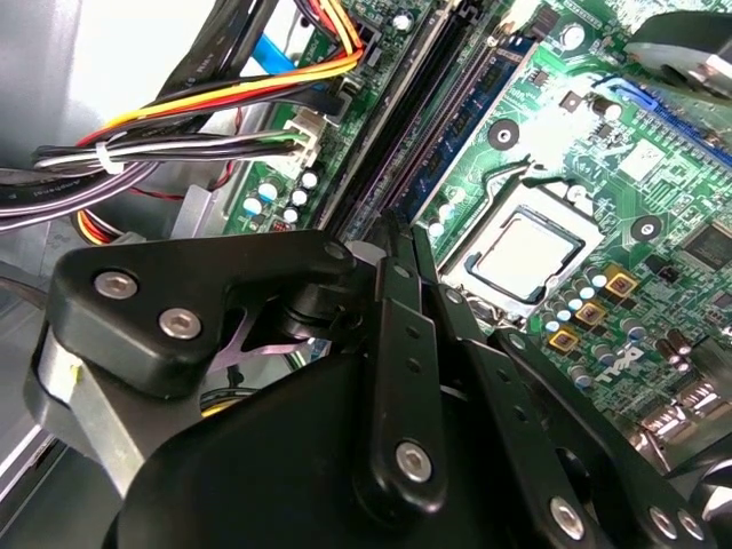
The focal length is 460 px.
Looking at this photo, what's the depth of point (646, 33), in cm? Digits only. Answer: 12.3
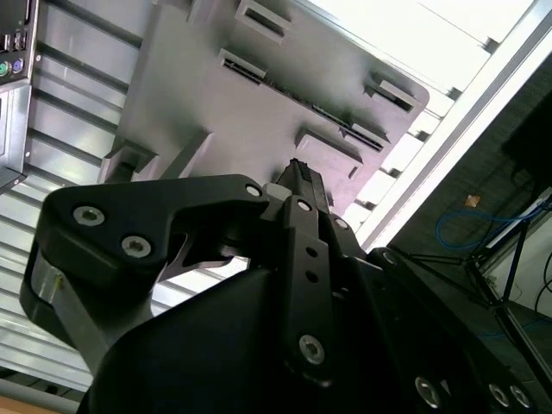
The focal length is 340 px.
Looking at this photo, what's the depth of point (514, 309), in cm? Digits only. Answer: 129.7
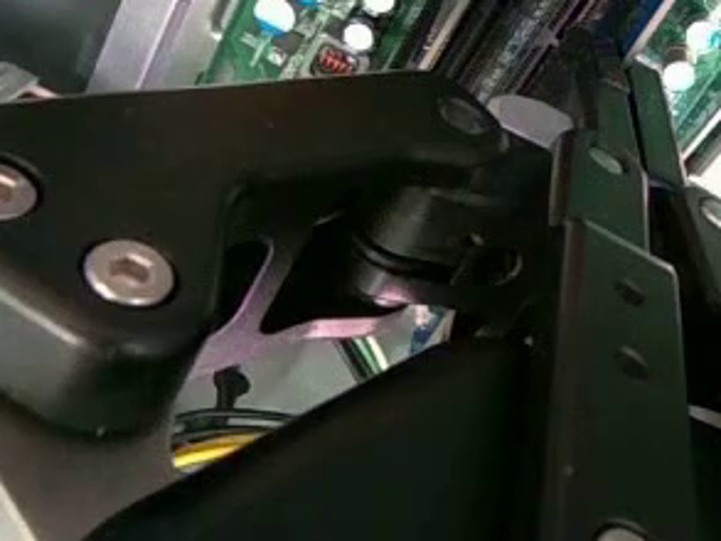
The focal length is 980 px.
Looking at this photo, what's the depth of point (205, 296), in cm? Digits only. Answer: 8.0
